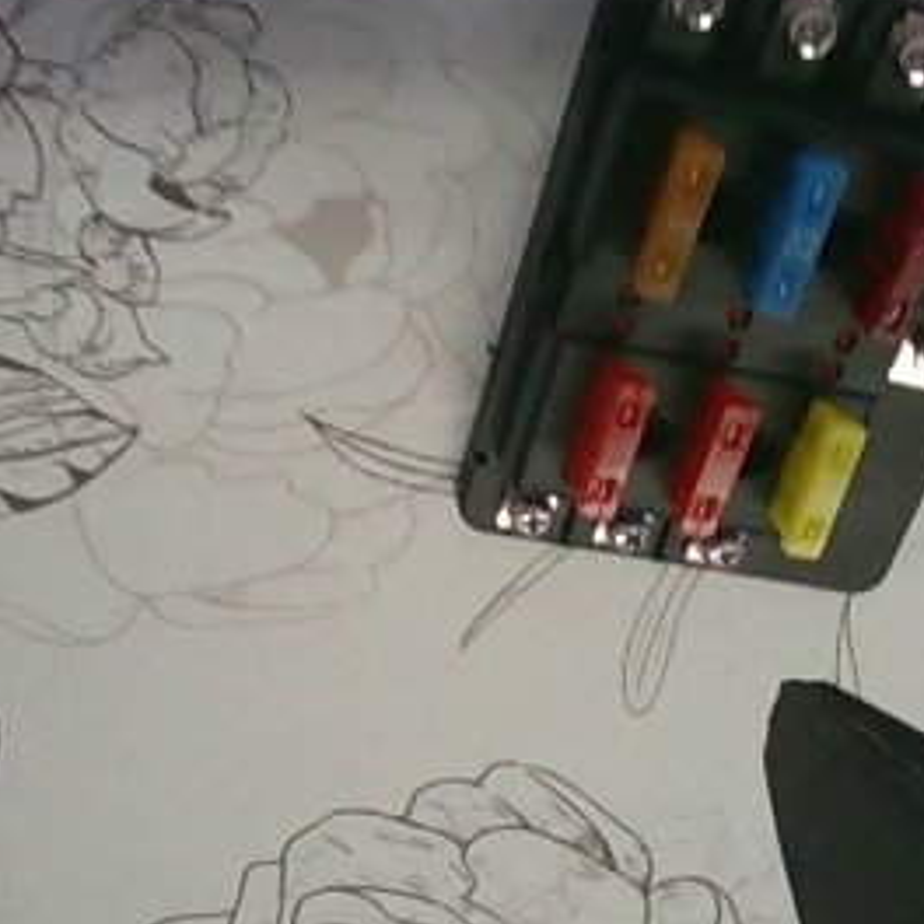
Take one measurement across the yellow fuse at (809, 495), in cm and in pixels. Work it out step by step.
Actual size ~ 2.0 cm
Edge pixels: (787, 552), (842, 412)
Size in pixels = sqrt((842 - 787)**2 + (552 - 412)**2) = 150 px
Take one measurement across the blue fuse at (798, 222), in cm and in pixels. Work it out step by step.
Actual size ~ 2.0 cm
Edge pixels: (765, 313), (825, 152)
Size in pixels = sqrt((825 - 765)**2 + (313 - 152)**2) = 172 px
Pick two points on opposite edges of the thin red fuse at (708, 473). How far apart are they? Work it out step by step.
Actual size ~ 2.1 cm
Edge pixels: (685, 532), (741, 392)
Size in pixels = sqrt((741 - 685)**2 + (532 - 392)**2) = 151 px
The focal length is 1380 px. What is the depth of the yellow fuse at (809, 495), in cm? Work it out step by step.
Depth = focal length * actual size / size in pixels = 1380 * 2.0 / 150 = 18.4 cm
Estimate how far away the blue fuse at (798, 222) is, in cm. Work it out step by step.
Depth = focal length * actual size / size in pixels = 1380 * 2.0 / 172 = 16.0 cm
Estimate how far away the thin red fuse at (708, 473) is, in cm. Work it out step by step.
Depth = focal length * actual size / size in pixels = 1380 * 2.1 / 151 = 19.2 cm
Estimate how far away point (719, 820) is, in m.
0.248
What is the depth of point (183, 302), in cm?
19.1
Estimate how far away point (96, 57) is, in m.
0.174
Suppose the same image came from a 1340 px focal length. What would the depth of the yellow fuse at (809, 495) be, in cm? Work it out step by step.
Depth = focal length * actual size / size in pixels = 1340 * 2.0 / 150 = 17.9 cm
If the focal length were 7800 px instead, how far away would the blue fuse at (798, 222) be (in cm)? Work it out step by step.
Depth = focal length * actual size / size in pixels = 7800 * 2.0 / 172 = 90.7 cm
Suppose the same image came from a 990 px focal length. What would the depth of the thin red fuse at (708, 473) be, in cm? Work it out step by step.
Depth = focal length * actual size / size in pixels = 990 * 2.1 / 151 = 13.8 cm
